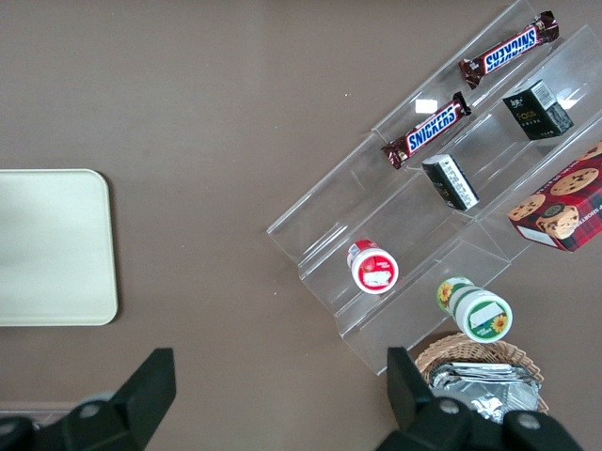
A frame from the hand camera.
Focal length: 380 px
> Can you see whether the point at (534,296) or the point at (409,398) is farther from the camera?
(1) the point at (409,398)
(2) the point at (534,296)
2
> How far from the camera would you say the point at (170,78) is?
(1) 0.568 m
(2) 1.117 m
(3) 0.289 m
1
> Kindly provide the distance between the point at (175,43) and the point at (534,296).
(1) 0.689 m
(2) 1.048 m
1
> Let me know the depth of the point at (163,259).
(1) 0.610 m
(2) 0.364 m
1
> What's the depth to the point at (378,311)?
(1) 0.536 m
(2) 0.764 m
1
